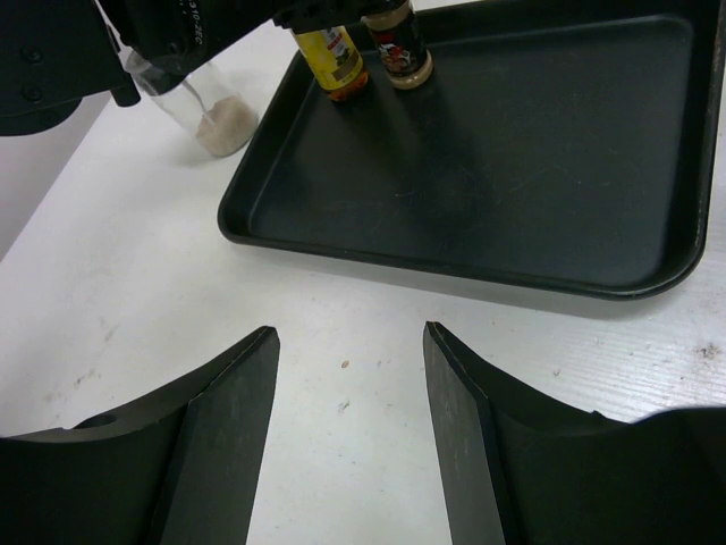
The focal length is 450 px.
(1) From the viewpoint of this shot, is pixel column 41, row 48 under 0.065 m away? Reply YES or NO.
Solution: NO
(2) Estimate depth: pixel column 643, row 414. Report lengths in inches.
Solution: about 8.5 in
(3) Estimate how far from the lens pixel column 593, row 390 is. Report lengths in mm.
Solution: about 230 mm
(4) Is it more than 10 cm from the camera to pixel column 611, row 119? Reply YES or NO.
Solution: YES
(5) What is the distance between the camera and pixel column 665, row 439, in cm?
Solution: about 3.5 cm
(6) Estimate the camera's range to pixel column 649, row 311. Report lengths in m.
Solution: about 0.235 m
